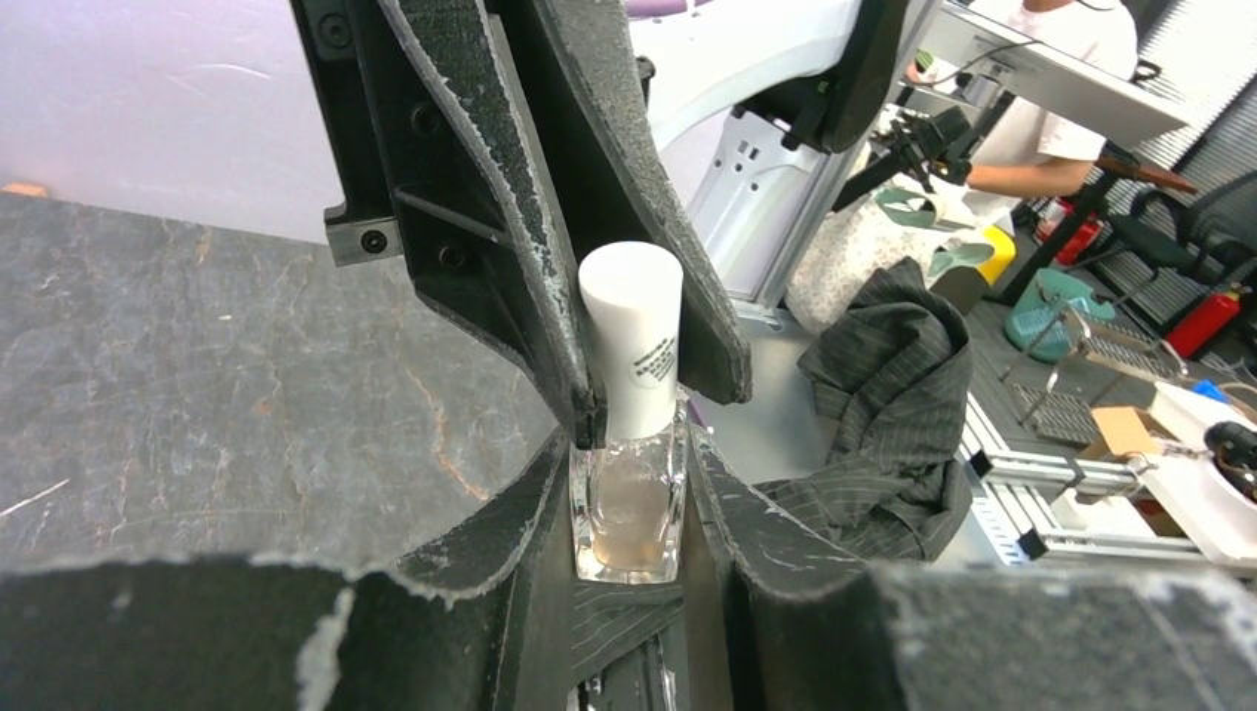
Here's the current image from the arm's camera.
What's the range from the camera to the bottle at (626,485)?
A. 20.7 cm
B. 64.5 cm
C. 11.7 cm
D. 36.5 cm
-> C
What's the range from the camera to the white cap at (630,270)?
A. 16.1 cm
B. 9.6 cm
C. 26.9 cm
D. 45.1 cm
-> B
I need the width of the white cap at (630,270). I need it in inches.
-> 0.5 in.
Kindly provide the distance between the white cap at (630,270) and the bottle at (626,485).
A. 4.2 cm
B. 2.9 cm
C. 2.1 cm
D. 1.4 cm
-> A
